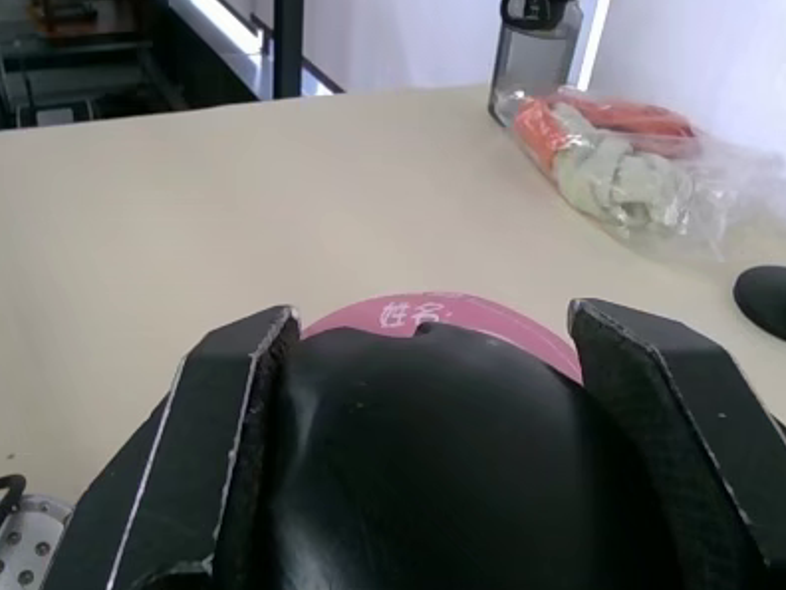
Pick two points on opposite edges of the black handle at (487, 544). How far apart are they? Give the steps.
True span ~ 3.7 cm
Edges: (253, 544), (671, 544)
Span in the image = 671 - 253 = 418 px
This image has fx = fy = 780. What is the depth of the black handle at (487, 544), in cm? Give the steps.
Distance from the camera = focal length * true span / span in the image = 780 * 3.7 / 418 = 6.9 cm
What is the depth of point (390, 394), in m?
0.08
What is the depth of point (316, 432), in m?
0.07
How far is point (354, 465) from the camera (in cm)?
6.9
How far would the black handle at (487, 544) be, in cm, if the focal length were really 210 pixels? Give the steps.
Distance from the camera = focal length * true span / span in the image = 210 * 3.7 / 418 = 1.9 cm
